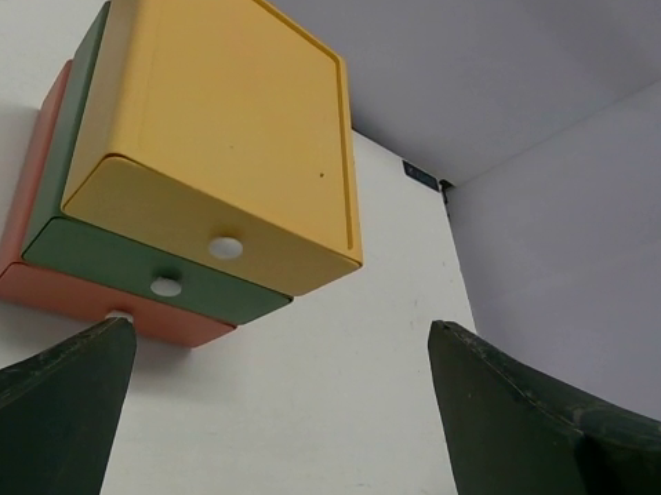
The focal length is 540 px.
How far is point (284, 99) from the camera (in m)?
0.386
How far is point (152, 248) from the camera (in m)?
0.345
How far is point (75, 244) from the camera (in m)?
0.339
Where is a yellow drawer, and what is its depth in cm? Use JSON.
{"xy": [215, 134], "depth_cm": 32.3}
